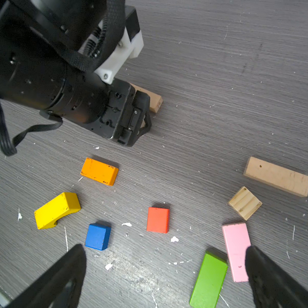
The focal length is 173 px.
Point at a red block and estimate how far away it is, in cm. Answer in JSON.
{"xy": [157, 220], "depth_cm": 24.0}
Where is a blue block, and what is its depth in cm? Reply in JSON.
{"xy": [98, 236], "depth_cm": 25.2}
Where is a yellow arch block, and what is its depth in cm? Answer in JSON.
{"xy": [56, 210], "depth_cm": 26.1}
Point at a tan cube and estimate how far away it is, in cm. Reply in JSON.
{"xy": [245, 203], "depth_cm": 22.4}
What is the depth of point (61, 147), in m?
0.321
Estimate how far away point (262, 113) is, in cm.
26.1
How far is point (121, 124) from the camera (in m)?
0.199
